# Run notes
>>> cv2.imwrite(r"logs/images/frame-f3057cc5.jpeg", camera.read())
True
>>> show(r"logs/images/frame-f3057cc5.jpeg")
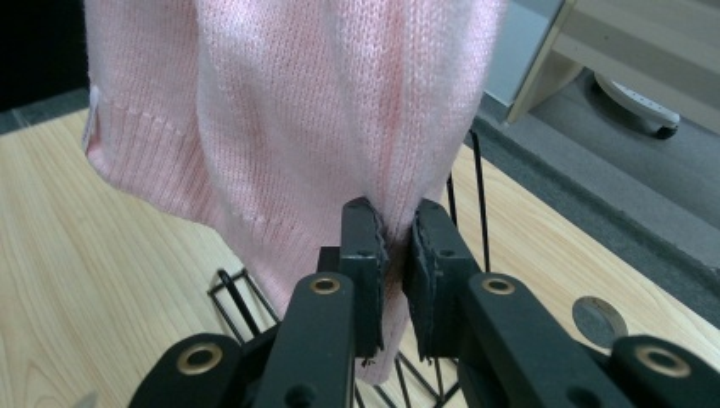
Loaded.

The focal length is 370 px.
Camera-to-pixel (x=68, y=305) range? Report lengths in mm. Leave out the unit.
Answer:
301
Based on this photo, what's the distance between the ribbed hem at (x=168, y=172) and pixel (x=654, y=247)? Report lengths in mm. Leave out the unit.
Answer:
1415
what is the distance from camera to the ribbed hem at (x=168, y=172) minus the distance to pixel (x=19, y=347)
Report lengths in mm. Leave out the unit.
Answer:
-107
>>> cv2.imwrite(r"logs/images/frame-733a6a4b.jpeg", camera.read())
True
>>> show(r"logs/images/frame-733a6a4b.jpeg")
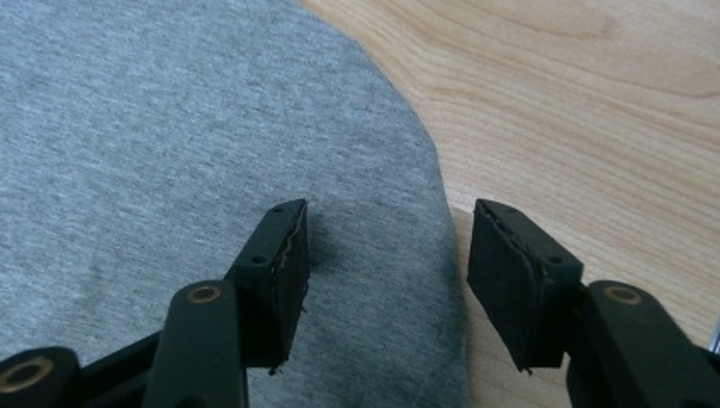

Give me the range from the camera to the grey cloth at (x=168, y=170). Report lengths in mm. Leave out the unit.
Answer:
113
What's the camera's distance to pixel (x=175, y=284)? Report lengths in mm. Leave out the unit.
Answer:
110
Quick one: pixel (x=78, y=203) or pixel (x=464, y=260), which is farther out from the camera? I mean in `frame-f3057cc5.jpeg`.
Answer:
pixel (x=78, y=203)
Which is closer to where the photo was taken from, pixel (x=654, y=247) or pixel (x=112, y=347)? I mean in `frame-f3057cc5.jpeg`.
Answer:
pixel (x=112, y=347)
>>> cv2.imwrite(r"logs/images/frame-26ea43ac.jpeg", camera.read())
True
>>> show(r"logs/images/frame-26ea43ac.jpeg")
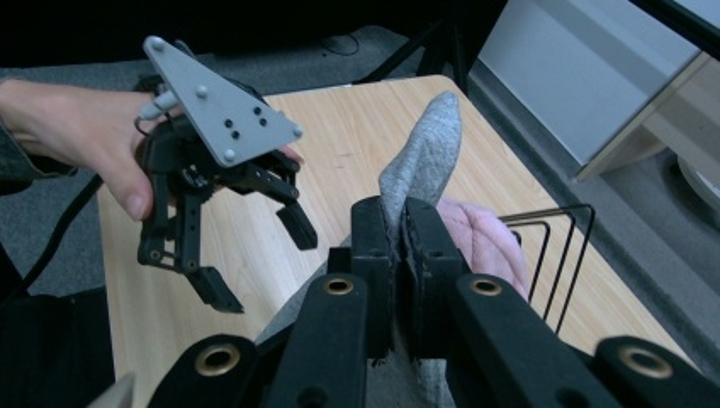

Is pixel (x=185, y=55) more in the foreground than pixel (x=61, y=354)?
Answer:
yes
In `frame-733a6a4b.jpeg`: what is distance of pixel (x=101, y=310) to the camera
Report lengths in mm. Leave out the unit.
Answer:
109
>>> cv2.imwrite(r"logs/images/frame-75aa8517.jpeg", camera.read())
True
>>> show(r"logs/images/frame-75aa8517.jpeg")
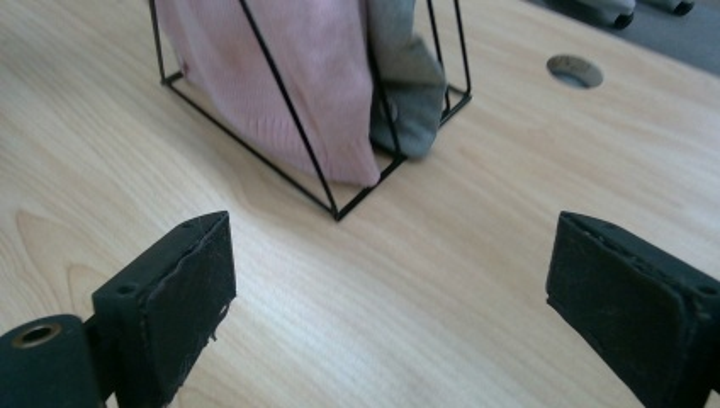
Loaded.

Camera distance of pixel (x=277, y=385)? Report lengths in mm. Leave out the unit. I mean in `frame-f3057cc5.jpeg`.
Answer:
48
